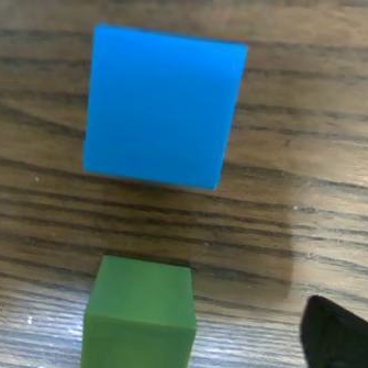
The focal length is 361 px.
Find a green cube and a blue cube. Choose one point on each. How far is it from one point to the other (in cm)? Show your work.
Green cube: pixel (137, 329), depth ≈ 8.3 cm
Blue cube: pixel (165, 104), depth ≈ 6.5 cm
Difference across the image ≈ 4.7 cm
Depth difference = 8.3 - 6.5 = 1.8 cm
Distance = sqrt(difference across the image^2 + depth difference^2) = sqrt(4.7^2 + 1.8^2) = 5.0 cm
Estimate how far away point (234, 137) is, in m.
0.09
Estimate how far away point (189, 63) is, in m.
0.06
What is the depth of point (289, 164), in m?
0.09
